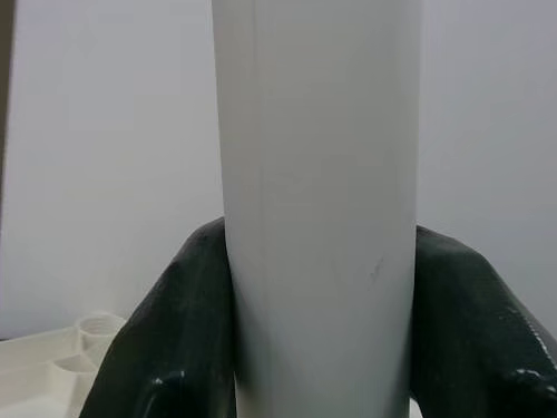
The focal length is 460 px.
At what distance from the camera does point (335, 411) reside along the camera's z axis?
0.228 ft

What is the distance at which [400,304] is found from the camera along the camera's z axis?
0.070 metres

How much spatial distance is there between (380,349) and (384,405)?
1.0 cm

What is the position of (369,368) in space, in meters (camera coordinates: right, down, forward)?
(0.014, 0.025, 0.069)

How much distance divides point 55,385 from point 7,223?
16.8 cm

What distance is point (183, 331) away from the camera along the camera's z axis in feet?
0.192

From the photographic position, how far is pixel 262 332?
0.070m

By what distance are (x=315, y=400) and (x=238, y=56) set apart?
54 mm

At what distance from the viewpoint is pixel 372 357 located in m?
0.069

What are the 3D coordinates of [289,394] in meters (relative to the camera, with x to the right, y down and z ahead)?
(0.002, 0.029, 0.070)

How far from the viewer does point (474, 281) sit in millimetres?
64

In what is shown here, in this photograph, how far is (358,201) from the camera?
0.065m

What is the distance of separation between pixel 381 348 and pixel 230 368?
24 millimetres

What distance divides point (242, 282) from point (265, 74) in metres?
0.032

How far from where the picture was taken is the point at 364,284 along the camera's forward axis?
66 millimetres

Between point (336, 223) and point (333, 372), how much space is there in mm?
23

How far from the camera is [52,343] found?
411 millimetres

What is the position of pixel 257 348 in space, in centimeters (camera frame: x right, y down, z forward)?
(-0.3, 2.2, 7.1)
